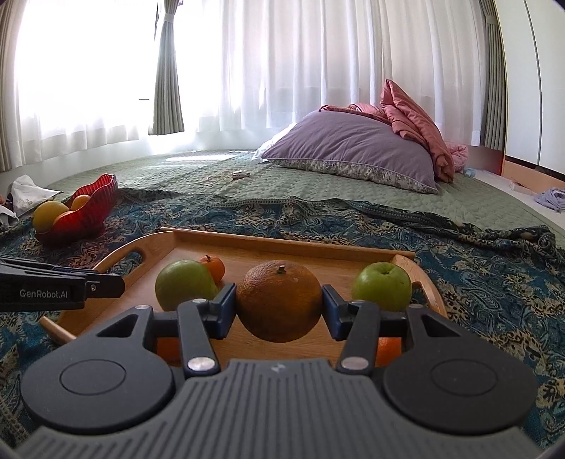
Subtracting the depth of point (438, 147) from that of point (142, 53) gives 1.8ft.
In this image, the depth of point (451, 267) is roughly 1.0ft.
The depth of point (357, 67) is 4.4ft.
